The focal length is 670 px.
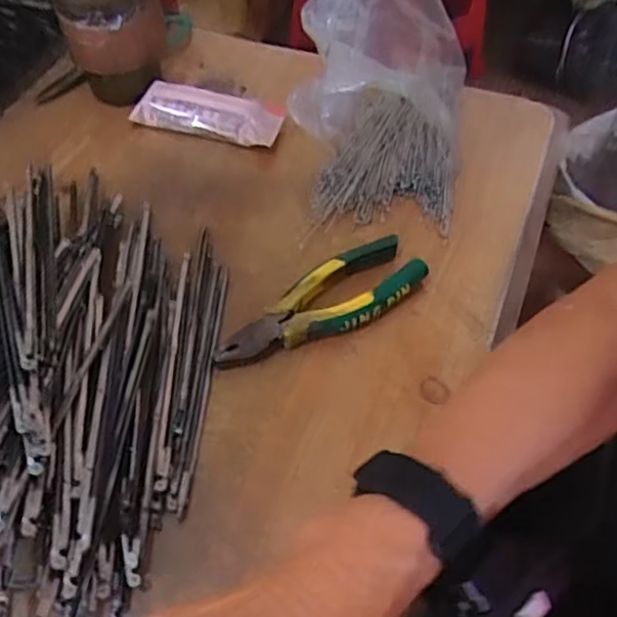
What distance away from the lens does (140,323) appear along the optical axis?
0.432 metres

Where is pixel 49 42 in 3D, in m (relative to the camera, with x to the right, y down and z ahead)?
(-0.253, -0.260, 0.660)

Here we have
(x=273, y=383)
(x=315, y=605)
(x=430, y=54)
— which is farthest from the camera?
(x=430, y=54)

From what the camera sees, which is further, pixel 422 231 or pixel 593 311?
pixel 422 231

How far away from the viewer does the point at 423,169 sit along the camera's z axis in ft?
1.813

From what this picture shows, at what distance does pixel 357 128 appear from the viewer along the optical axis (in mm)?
578

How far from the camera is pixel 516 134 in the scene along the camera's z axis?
1.953ft

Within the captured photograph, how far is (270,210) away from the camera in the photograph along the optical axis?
1.740ft

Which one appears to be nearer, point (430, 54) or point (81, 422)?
point (81, 422)

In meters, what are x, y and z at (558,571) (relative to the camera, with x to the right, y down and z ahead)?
(0.180, 0.190, 0.482)

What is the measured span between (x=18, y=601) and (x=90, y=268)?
0.691 ft

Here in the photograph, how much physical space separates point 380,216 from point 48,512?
0.317 m

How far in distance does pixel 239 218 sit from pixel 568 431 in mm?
306

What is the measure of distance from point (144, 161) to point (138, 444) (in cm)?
28.4

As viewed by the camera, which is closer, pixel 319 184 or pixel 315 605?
pixel 315 605

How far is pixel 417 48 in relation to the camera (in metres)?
0.619

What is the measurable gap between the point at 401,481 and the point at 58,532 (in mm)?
172

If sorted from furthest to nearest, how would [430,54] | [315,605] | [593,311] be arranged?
[430,54] > [593,311] > [315,605]

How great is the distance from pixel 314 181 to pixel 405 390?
0.204 m

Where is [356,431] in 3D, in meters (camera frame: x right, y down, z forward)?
(0.029, 0.074, 0.403)

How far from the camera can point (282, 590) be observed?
25.5cm

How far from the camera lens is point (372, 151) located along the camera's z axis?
56.1 cm

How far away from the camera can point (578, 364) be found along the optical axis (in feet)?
1.025
